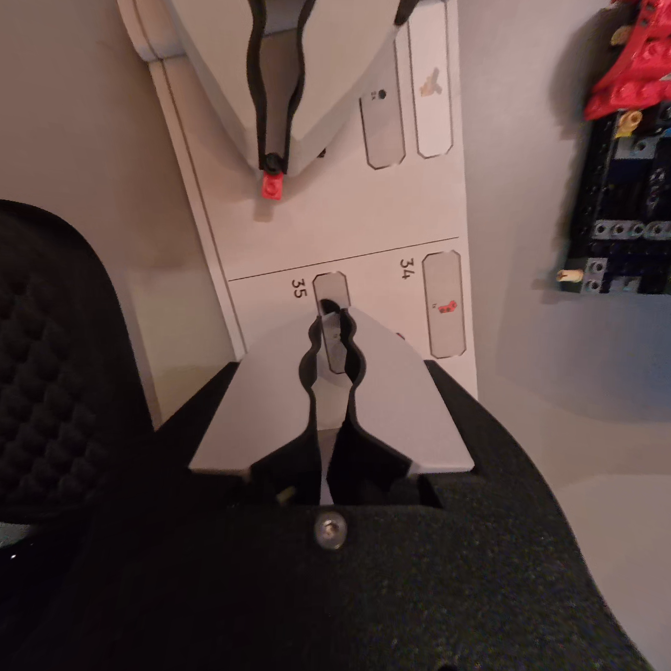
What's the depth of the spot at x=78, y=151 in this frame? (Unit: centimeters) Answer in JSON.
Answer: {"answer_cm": 13.1}
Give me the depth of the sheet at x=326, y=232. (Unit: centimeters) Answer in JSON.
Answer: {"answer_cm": 13.7}
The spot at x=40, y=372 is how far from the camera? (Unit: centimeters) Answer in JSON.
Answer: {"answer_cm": 14.0}
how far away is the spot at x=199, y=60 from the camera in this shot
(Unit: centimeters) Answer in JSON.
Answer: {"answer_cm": 8.2}
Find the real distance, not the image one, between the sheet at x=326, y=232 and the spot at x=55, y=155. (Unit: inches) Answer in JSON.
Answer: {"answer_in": 5.2}
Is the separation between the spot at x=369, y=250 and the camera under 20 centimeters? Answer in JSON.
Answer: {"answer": true}
